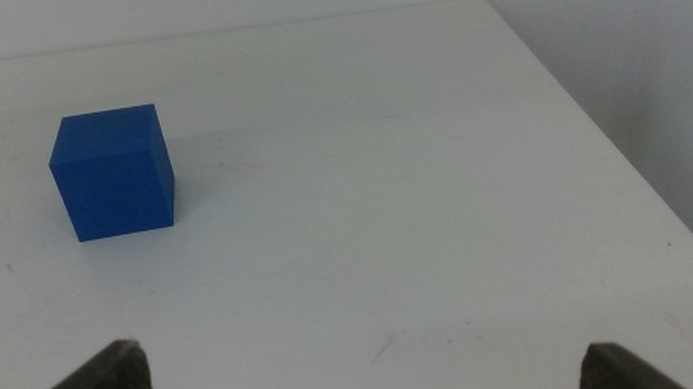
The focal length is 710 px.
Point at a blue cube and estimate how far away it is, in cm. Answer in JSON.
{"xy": [113, 174], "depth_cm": 36.3}
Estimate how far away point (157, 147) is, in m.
0.377
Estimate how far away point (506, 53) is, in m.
0.533
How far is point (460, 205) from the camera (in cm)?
38.2
